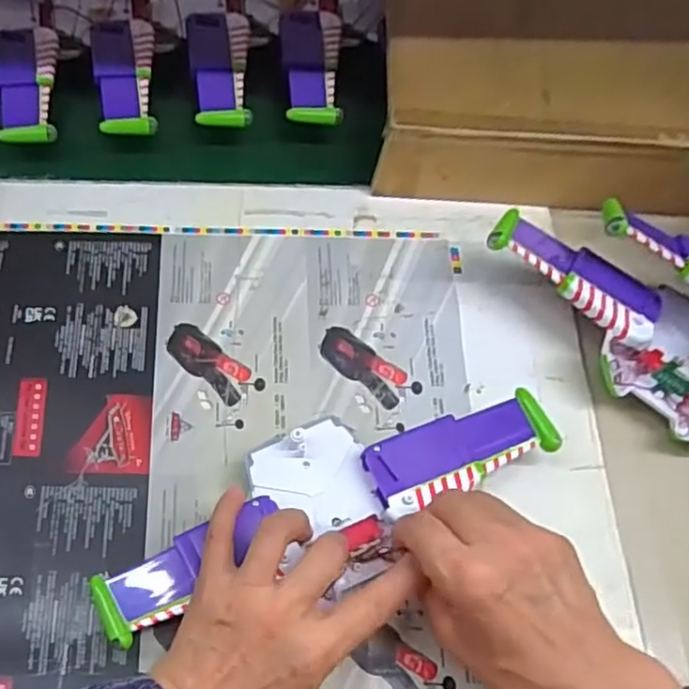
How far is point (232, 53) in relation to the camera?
1.838 ft

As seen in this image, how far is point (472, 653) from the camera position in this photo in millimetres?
311

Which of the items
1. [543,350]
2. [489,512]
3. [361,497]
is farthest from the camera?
[543,350]

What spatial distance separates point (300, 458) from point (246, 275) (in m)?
0.156

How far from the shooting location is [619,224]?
45.7cm

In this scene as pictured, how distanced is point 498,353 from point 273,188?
211 millimetres

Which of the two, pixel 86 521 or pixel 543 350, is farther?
pixel 543 350

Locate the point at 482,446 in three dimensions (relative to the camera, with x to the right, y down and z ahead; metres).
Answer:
(0.079, 0.066, 0.408)

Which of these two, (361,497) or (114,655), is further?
(361,497)

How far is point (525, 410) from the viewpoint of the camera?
0.429 metres

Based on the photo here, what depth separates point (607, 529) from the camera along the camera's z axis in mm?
429

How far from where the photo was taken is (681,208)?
0.587 m

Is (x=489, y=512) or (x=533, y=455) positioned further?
(x=533, y=455)

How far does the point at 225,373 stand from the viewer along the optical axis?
432 millimetres

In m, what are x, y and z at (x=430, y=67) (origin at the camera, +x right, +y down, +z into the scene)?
(0.050, -0.189, 0.527)

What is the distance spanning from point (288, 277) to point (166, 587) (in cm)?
24.8

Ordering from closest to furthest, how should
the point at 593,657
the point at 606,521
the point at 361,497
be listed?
1. the point at 593,657
2. the point at 361,497
3. the point at 606,521

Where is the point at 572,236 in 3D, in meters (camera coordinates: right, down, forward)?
(0.161, -0.072, 0.557)

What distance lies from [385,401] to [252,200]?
191mm

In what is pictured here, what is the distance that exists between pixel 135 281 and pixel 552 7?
0.375 m

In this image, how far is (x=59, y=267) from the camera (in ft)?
1.466

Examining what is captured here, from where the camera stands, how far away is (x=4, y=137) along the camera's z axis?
1.556 feet

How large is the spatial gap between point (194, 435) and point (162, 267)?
136 mm
